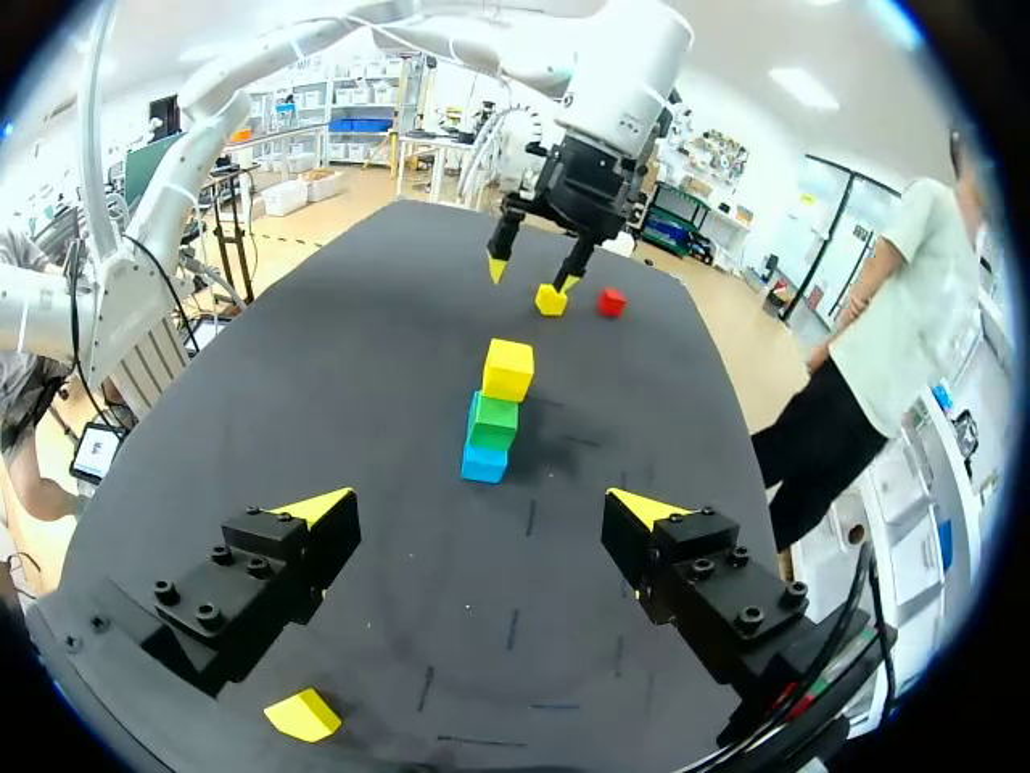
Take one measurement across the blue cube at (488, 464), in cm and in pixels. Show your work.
True size ≈ 3.1 cm
Edges: (463, 460), (504, 468)
Apparent size = √((504 − 463)² + (468 − 460)²) = 42 px
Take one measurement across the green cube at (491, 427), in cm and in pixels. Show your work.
True size ≈ 3.5 cm
Edges: (488, 448), (497, 400)
Apparent size = √((497 − 488)² + (448 − 400)²) = 49 px
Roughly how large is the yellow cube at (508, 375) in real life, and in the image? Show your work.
True size ≈ 4.0 cm
Edges: (504, 398), (514, 342)
Apparent size = √((514 − 504)² + (398 − 342)²) = 57 px
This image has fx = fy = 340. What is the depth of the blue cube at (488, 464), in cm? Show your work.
Depth = focal length × true size ÷ apparent size = 340 × 3.1 ÷ 42 = 25.1 cm
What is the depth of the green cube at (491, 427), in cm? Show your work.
Depth = focal length × true size ÷ apparent size = 340 × 3.5 ÷ 49 = 24.3 cm
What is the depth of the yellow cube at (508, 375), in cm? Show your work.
Depth = focal length × true size ÷ apparent size = 340 × 4.0 ÷ 57 = 23.9 cm
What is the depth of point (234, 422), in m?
0.24
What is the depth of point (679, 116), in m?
2.50
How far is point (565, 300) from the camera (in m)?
0.44
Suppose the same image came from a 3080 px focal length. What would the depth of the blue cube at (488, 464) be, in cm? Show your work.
Depth = focal length × true size ÷ apparent size = 3080 × 3.1 ÷ 42 = 227.3 cm
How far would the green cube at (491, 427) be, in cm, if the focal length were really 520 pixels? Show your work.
Depth = focal length × true size ÷ apparent size = 520 × 3.5 ÷ 49 = 37.1 cm
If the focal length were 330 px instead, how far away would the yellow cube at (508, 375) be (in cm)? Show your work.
Depth = focal length × true size ÷ apparent size = 330 × 4.0 ÷ 57 = 23.2 cm
